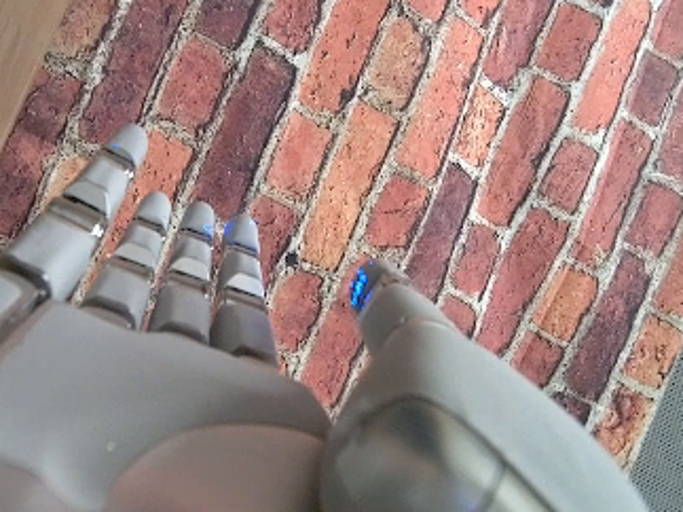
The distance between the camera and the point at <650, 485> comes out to 51.7 inches.
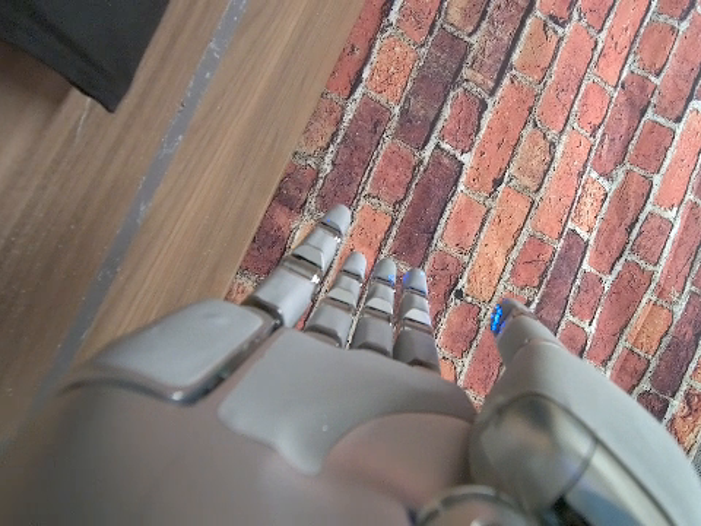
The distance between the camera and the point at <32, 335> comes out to 8.4 inches.
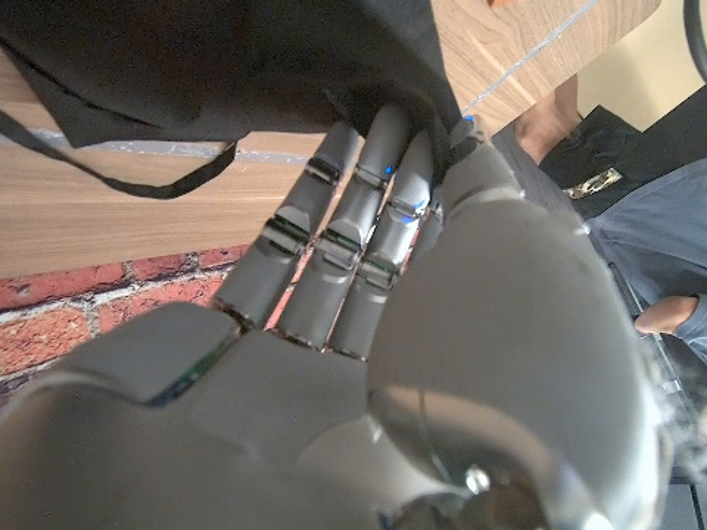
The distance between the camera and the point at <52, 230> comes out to 15.5 inches.
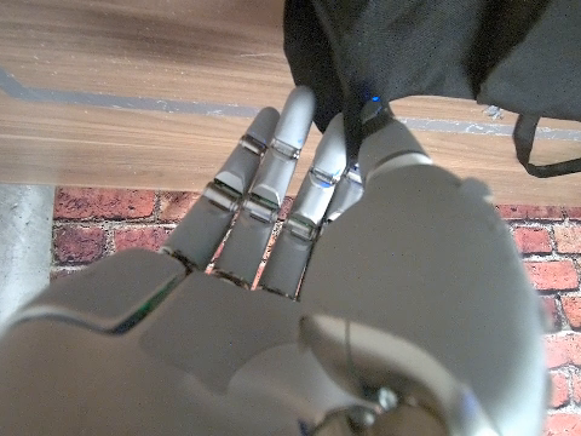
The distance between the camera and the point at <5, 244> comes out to 18.2 inches.
